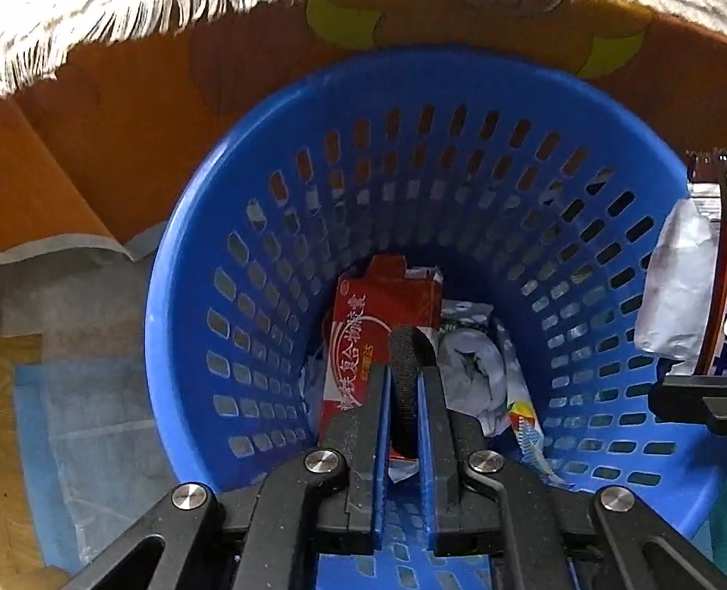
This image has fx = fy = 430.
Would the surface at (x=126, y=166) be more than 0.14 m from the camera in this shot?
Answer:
yes
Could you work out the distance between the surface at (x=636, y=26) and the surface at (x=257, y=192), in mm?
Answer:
197 mm
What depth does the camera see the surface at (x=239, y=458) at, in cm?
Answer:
15.0 cm
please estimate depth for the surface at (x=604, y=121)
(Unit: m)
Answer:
0.171 m
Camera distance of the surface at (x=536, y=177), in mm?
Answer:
232 mm
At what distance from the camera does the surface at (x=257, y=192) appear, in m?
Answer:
0.181 m
